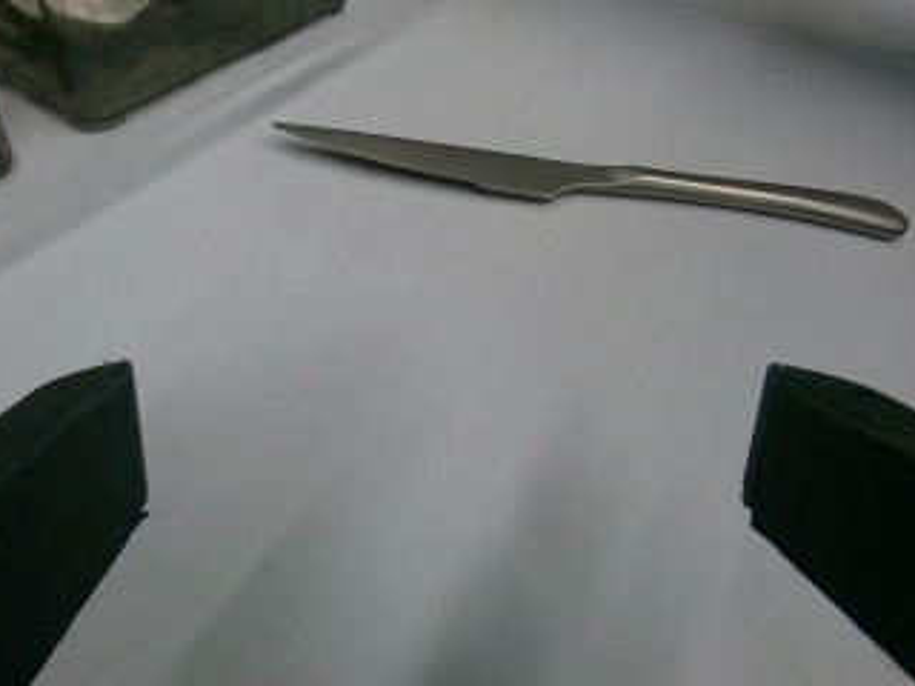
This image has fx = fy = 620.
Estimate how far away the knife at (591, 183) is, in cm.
22.6
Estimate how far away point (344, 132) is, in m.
0.213
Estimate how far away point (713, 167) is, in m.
0.247
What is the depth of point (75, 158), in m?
0.196
